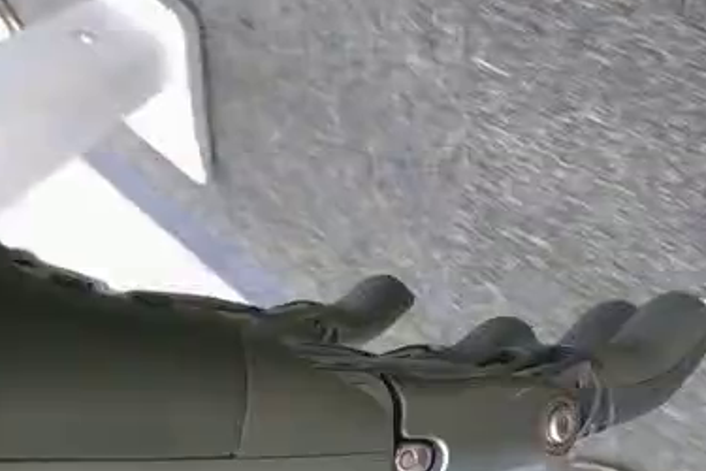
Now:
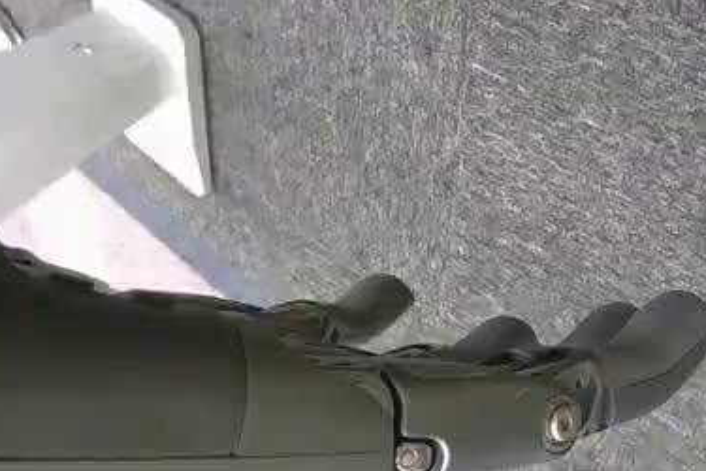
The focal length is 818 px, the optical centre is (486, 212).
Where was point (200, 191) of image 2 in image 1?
[201, 179]
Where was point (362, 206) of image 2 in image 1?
[364, 196]
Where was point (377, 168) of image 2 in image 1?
[379, 159]
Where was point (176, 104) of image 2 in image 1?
[175, 93]
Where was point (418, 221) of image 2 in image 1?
[421, 212]
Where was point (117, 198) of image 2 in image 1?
[116, 184]
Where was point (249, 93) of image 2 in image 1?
[249, 83]
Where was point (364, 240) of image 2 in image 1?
[366, 229]
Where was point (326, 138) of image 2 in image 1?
[328, 129]
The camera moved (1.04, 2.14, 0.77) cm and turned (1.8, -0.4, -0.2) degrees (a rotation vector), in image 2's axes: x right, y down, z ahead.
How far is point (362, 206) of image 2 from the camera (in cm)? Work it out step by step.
In image 1: (364, 196)
Lens distortion: small
Without the rotation = (364, 196) rotated by (-1.8, 0.4, 0.2) degrees = (370, 221)
Shift in y = 221 − 206 = 15 px
Pixels from centre = 221 − 212 = 9 px
Depth = (focal length × move down − pixels from centre × move ahead) / shift = (818 × 2.14 − 9 × 0.77) / 15 = (1750.52 − 6.93) / 15 = 1743.59 / 15 = 116.2 cm
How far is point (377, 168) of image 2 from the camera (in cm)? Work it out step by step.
In image 1: (379, 159)
Lens distortion: small
Without the rotation = (379, 159) rotated by (-1.8, 0.4, 0.2) degrees = (385, 184)
Shift in y = 184 − 168 = 16 px
Pixels from centre = 184 − 212 = -28 px
Depth = (focal length × move down − pixels from centre × move ahead) / shift = (818 × 2.14 − (-28) × 0.77) / 16 = (1750.52 − (-21.56)) / 16 = 1772.08 / 16 = 110.8 cm
